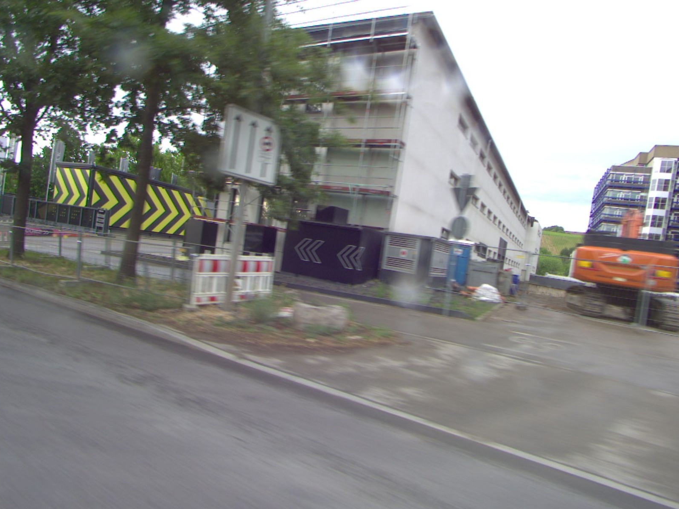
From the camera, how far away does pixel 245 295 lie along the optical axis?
9278mm

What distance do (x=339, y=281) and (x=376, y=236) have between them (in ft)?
8.16

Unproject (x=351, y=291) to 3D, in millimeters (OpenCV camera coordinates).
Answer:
(417, 1213, 14106)

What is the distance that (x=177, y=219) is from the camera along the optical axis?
49.8 meters

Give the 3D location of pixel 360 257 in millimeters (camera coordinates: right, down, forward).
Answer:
(820, 106, 16101)

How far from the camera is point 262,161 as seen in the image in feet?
27.8

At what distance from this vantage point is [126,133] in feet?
37.6

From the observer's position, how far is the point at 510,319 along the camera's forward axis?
12082 millimetres

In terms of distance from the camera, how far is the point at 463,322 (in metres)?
10.4

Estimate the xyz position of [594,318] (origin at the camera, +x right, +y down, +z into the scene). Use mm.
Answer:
(9312, 2238, 15147)

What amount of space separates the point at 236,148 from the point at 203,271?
239cm

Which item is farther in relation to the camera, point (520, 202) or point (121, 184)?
point (520, 202)

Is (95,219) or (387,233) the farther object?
(95,219)

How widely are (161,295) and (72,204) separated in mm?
39506

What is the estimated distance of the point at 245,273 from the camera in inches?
363

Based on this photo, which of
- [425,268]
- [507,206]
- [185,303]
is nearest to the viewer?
[185,303]

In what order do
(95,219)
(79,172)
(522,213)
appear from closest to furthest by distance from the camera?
(95,219) → (79,172) → (522,213)

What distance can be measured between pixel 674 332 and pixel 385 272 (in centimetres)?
1010

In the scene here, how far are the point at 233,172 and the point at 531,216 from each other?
76.9m

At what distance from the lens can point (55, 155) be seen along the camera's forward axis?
48.3m

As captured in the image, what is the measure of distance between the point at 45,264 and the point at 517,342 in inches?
559

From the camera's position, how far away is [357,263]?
15.8 meters

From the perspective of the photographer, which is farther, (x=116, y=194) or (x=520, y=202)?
(x=520, y=202)
